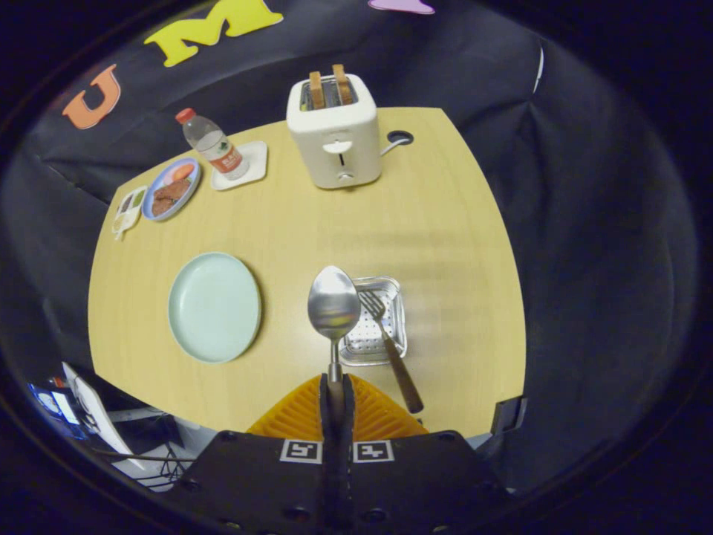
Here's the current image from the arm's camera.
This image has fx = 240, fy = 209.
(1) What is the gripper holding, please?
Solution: A spoon with a dark handle
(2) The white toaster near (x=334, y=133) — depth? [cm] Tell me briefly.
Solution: Estimated at 26.6 centimetres.
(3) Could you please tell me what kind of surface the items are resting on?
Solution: A light wooden table
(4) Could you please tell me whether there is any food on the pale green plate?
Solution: No, the pale green plate is empty.
